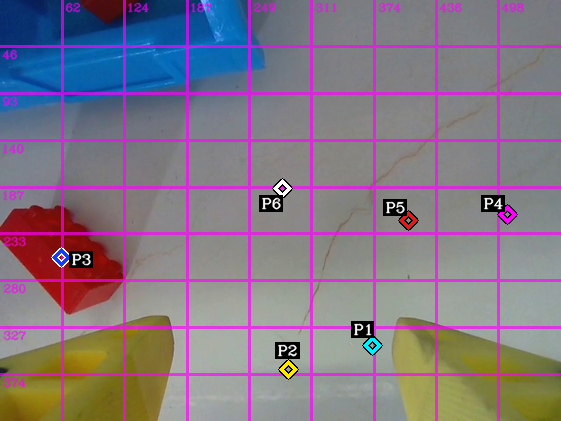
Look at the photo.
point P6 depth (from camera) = 18.7 cm
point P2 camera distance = 18.7 cm
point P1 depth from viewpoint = 17.7 cm
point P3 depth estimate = 18.5 cm
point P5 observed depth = 17.4 cm
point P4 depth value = 16.4 cm
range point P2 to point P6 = 9.9 cm
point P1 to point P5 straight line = 6.7 cm
